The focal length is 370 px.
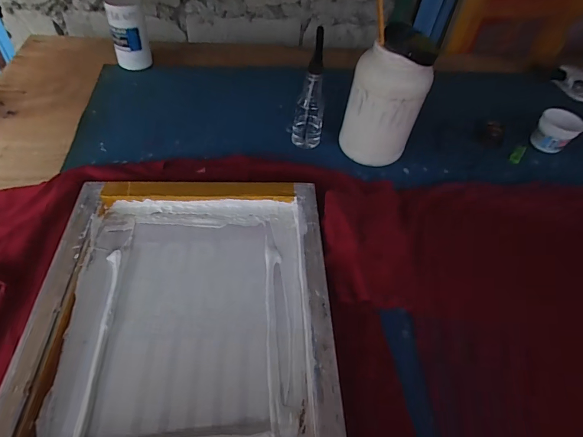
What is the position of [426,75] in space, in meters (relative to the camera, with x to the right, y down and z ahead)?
(0.258, -0.273, 0.711)

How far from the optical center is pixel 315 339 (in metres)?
0.553

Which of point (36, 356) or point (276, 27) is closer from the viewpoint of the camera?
point (36, 356)

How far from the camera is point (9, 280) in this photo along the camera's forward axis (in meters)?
0.591

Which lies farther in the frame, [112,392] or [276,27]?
[276,27]

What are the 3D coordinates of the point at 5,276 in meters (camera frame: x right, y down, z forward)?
(-0.477, 0.096, 0.593)

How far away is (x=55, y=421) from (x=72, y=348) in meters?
0.100

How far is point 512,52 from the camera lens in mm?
1295

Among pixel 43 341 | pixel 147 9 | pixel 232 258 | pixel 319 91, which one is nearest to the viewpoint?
pixel 43 341

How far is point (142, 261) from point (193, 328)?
0.160 metres

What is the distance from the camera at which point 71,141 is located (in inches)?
34.38

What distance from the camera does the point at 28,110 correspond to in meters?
0.911

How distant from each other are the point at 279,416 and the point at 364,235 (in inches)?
13.29

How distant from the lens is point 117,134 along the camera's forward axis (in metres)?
0.866

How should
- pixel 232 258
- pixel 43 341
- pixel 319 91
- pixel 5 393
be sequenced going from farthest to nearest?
pixel 319 91 → pixel 232 258 → pixel 43 341 → pixel 5 393

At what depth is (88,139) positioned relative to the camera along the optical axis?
0.846 meters

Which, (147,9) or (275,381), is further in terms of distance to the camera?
(147,9)

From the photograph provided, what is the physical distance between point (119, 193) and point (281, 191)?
1.057 ft

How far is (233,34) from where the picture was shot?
50.64 inches

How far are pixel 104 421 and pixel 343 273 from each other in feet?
1.362

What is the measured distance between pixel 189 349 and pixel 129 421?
0.119 metres

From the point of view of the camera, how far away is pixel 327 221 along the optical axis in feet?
2.248

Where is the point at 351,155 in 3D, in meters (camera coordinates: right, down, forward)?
(0.138, -0.144, 0.845)
